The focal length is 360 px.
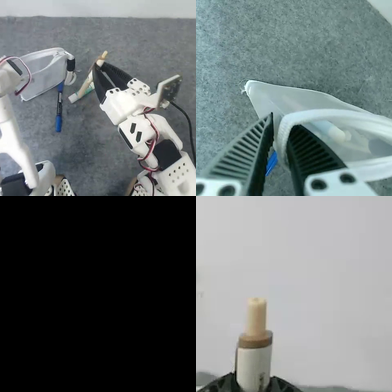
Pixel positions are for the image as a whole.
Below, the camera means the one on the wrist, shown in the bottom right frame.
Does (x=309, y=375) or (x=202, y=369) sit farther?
(x=202, y=369)

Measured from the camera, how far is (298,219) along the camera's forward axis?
51.7cm

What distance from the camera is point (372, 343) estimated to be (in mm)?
517

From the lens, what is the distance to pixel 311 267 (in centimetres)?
53.3

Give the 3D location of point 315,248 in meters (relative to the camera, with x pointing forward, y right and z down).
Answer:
(0.519, 0.029, -0.065)

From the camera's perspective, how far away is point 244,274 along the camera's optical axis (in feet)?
2.020

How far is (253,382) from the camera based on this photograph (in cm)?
12.3

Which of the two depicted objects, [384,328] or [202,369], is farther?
[202,369]

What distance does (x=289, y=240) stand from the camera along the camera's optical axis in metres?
0.540

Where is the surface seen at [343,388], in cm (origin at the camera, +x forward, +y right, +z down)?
(54.1, 7.3, 14.1)

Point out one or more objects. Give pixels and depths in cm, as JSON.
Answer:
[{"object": "cream pen", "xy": [252, 360], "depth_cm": 12.1}]

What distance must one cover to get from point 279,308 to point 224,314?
14.0 cm

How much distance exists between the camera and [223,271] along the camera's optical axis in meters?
0.642

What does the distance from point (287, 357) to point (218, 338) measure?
174 millimetres

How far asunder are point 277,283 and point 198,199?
0.192 metres

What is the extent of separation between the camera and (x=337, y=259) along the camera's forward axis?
0.503m

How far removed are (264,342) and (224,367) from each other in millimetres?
660

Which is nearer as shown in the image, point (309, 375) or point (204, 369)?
point (309, 375)
